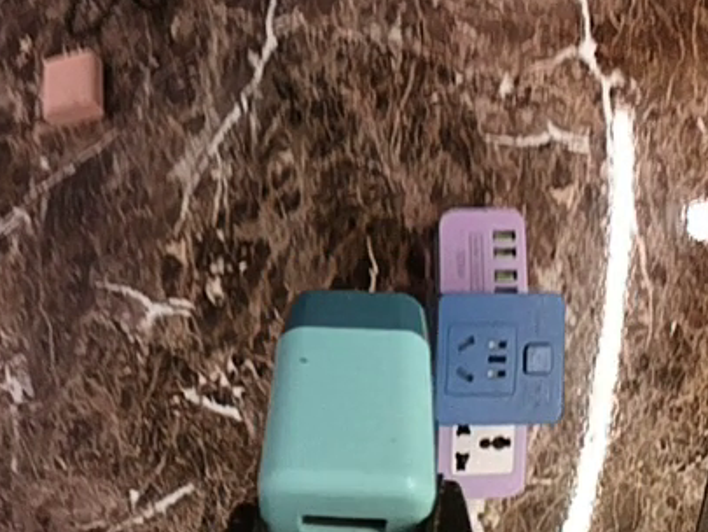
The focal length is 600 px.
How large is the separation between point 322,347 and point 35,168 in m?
0.370

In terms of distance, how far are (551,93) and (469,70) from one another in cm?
5.6

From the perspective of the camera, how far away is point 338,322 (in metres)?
0.104

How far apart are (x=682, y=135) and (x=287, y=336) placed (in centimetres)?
35.8

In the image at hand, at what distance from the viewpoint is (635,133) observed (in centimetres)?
35.9

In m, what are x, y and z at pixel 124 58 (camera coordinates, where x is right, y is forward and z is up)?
(-0.164, 0.391, 0.148)

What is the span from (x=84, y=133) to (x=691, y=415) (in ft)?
1.465

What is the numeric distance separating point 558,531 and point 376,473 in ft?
1.005

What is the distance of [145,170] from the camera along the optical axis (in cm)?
37.7

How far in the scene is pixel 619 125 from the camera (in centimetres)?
36.0

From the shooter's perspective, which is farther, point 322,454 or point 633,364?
point 633,364

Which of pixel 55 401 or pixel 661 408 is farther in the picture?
pixel 55 401

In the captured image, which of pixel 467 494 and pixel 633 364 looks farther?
pixel 633 364

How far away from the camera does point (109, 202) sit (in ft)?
1.233

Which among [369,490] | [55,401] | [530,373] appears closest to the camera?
[369,490]

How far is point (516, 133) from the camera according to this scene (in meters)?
0.364

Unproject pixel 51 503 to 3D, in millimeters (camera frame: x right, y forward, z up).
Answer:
(-198, 349, -165)

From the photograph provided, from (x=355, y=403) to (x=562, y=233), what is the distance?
0.295 m

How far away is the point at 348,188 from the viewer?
0.367 metres

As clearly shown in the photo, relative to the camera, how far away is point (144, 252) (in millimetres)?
369

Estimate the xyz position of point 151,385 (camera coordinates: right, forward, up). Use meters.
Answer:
(-0.125, 0.357, -0.077)

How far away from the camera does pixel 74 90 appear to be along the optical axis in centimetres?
36.2

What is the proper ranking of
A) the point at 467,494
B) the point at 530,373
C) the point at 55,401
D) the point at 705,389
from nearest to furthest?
the point at 530,373 → the point at 467,494 → the point at 705,389 → the point at 55,401
